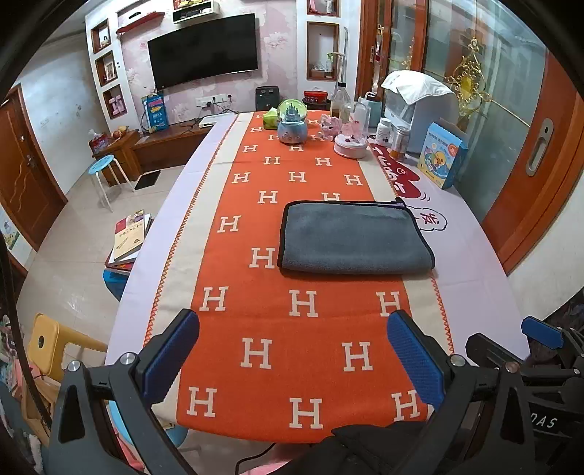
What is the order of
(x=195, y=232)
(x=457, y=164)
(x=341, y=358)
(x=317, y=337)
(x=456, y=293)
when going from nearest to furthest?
(x=341, y=358) < (x=317, y=337) < (x=456, y=293) < (x=195, y=232) < (x=457, y=164)

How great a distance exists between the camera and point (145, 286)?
1.219 ft

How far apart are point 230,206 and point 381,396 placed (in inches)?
19.11

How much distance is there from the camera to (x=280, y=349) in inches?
12.15

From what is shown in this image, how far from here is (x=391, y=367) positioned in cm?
28.2

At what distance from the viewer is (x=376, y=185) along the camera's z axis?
557 millimetres

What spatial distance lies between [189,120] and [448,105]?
2.43 m

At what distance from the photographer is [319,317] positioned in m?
0.34

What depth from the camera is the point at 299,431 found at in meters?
0.23

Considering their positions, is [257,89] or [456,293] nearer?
[456,293]

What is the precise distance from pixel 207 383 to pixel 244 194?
0.42m

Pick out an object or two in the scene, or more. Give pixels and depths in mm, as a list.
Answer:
- grey towel (354, 238): 424 mm
- orange H-patterned runner (255, 322): 336 mm

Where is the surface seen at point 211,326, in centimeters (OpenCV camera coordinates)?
(-12.7, 12.6, 33.0)

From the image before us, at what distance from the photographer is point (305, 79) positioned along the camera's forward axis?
169.6cm

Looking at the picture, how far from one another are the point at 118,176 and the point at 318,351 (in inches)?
104.58

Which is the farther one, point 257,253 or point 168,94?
point 168,94

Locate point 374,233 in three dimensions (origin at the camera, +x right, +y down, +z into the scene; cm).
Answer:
(16.7, -2.9, 43.1)

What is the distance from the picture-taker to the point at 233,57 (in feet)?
4.92
